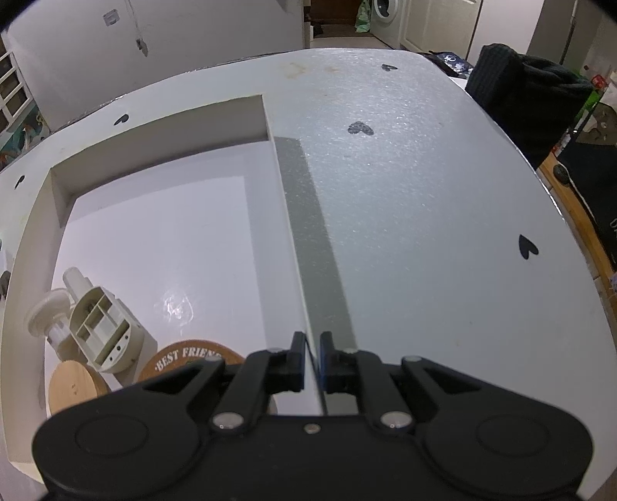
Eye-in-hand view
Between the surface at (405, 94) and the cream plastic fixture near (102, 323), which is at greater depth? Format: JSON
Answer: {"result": "surface at (405, 94)"}
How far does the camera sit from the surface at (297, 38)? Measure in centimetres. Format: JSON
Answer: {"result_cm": 81.9}
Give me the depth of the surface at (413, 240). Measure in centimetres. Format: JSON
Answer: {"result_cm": 22.3}
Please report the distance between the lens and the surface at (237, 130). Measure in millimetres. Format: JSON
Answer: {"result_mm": 264}
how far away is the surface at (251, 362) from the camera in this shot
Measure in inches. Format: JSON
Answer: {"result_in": 3.3}
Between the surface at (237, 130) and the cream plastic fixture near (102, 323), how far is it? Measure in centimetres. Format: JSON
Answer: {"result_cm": 22.1}
